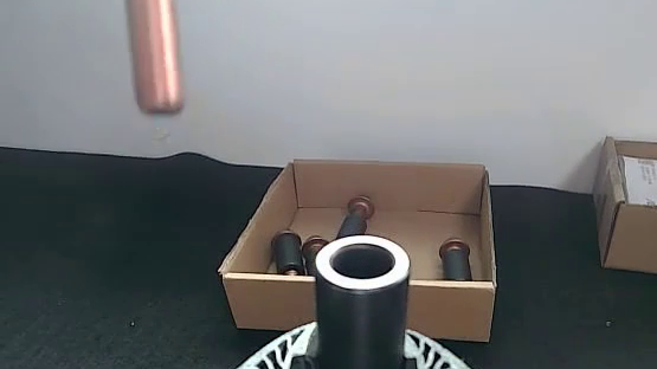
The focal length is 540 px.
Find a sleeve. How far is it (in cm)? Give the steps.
Pixel: (361, 296)
Endpoints: (316, 312), (406, 312)
Apparent span = 406 − 316 = 90 px
True span ≈ 1.8 cm
Distance from the camera = focal length × true span ÷ apparent span = 540 × 1.8 ÷ 90 = 10.8 cm
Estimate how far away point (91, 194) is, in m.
0.490
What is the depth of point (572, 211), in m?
0.439
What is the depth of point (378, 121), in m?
0.465
